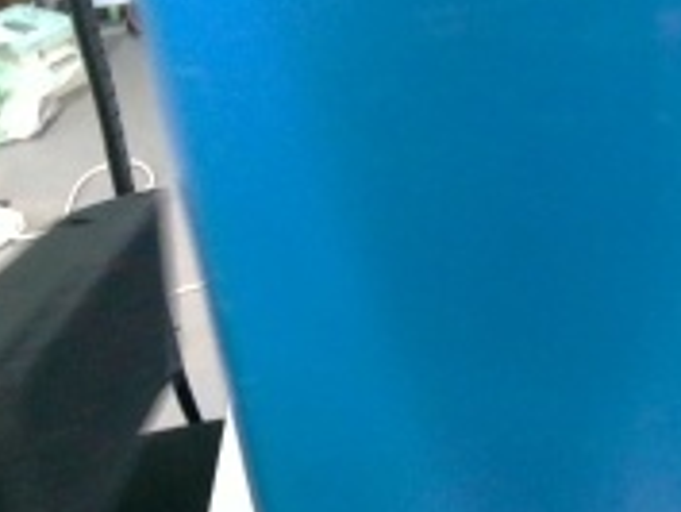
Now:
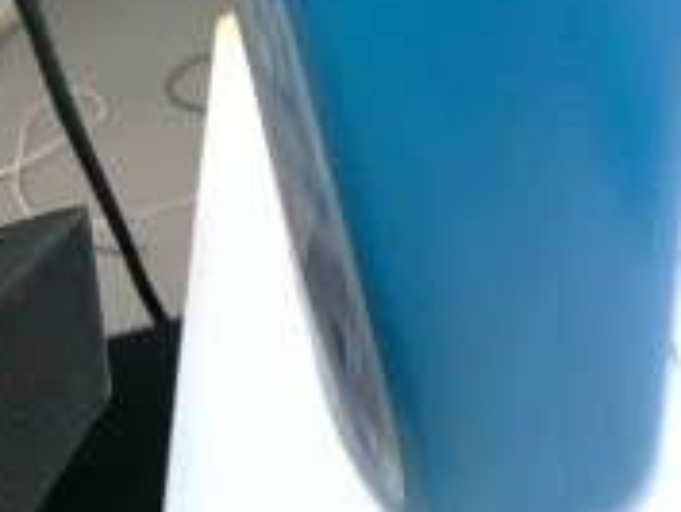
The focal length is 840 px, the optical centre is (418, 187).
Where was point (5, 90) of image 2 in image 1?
[60, 153]
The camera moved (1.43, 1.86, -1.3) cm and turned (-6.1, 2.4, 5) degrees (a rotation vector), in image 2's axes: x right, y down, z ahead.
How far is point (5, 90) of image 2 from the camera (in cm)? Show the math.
Same point in image 1: (60, 153)
Lens distortion: small
With the camera's turn undone = (60, 153) rotated by (6.1, -2.4, -5) degrees = (9, 95)
Shift in y = 95 - 90 = 5 px, too small to triangulate
Estimated depth: about 208.1 cm
